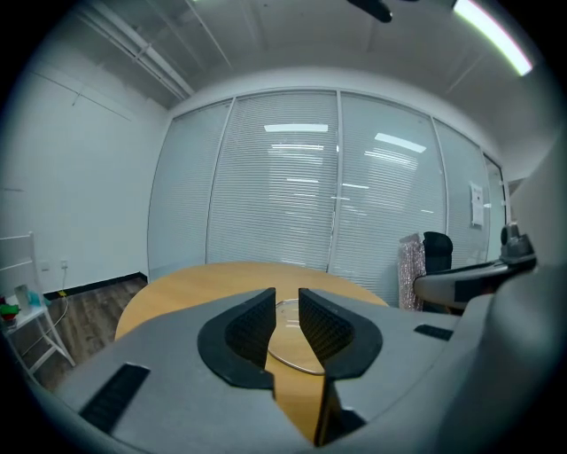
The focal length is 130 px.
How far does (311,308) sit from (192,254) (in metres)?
1.373

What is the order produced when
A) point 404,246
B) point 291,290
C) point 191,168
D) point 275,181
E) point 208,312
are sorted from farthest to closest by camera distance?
point 191,168
point 275,181
point 291,290
point 404,246
point 208,312

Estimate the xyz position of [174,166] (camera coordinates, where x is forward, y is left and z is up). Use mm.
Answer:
(1170, 1242, 674)

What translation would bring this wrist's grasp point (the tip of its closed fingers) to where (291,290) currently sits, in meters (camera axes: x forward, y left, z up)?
(0.449, -0.019, -0.232)

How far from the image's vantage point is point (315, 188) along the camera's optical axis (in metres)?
0.934

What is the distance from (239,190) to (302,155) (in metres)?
0.565

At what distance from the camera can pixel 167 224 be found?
46.15 inches

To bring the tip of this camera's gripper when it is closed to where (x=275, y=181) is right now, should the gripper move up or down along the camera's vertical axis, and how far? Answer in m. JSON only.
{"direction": "up", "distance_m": 0.395}

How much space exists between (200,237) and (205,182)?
0.504m

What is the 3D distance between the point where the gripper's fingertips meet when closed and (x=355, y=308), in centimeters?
5.4

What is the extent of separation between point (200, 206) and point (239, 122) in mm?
865

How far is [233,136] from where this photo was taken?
3.435 feet

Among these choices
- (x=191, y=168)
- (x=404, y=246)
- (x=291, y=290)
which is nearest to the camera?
(x=404, y=246)

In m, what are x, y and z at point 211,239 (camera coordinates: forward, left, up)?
(1.074, 0.641, -0.119)

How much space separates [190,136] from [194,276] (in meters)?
1.501

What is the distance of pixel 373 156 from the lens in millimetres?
854

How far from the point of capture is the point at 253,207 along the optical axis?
101.0cm

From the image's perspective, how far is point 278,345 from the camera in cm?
25.3

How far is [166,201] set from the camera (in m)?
1.177

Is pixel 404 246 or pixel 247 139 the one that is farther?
pixel 247 139

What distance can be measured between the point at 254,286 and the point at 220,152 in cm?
117.4

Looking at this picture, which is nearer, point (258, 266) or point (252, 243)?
point (258, 266)

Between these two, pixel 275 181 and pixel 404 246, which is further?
pixel 275 181

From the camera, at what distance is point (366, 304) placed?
7.1cm

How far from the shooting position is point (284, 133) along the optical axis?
3.190ft

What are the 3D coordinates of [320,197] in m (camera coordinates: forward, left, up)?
(0.929, -0.253, 0.208)

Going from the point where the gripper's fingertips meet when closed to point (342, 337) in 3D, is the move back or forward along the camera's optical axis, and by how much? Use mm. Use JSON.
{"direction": "back", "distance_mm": 52}
